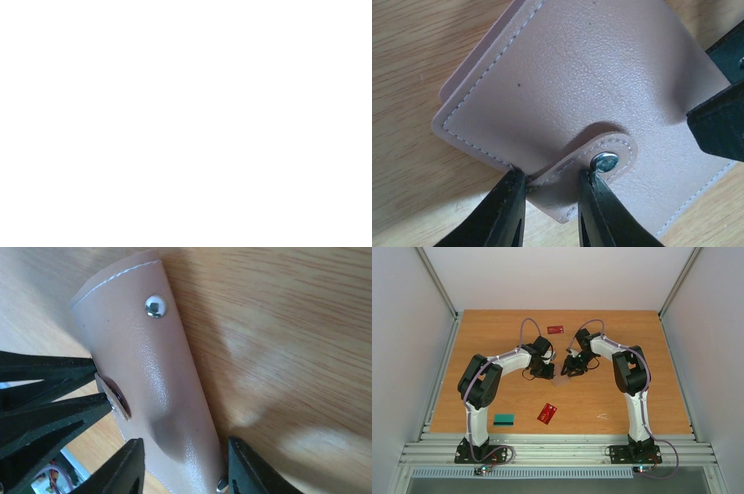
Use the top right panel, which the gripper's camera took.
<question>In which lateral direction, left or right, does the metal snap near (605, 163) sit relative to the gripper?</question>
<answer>right</answer>
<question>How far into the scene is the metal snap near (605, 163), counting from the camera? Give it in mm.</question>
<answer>89</answer>
